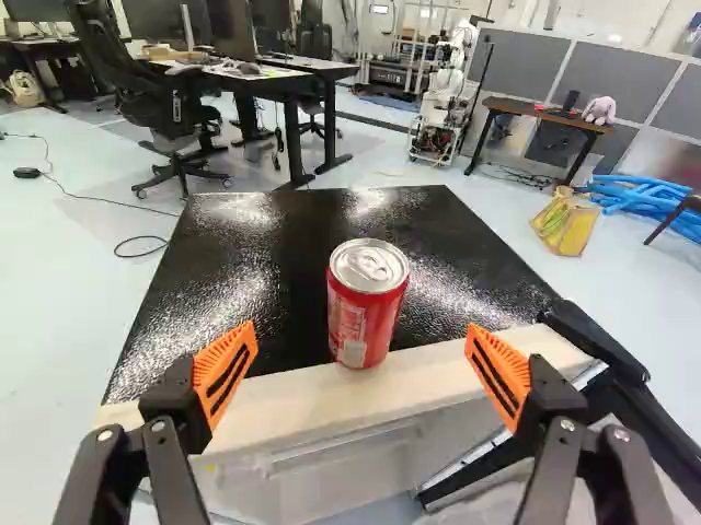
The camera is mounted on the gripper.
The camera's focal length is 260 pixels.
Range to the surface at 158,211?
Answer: 68.3 inches.
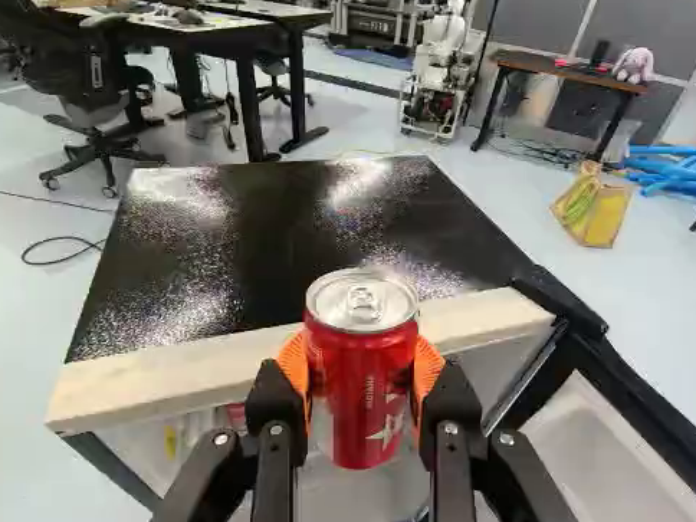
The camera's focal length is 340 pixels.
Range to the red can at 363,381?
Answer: 6.5 inches.
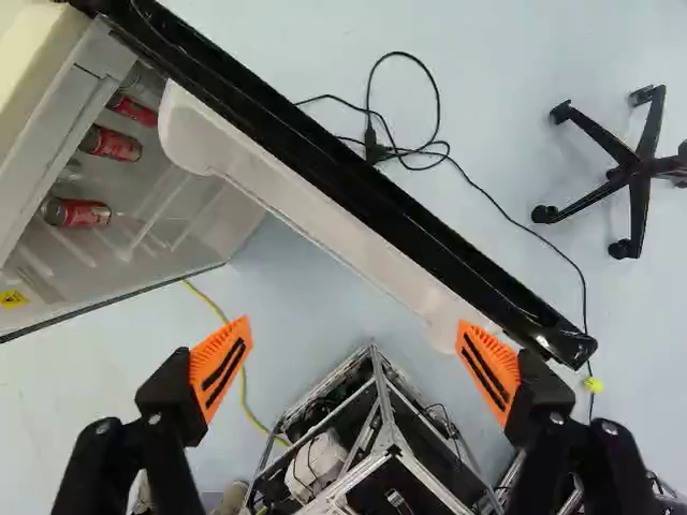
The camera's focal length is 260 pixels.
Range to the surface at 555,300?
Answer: 42.0 inches.
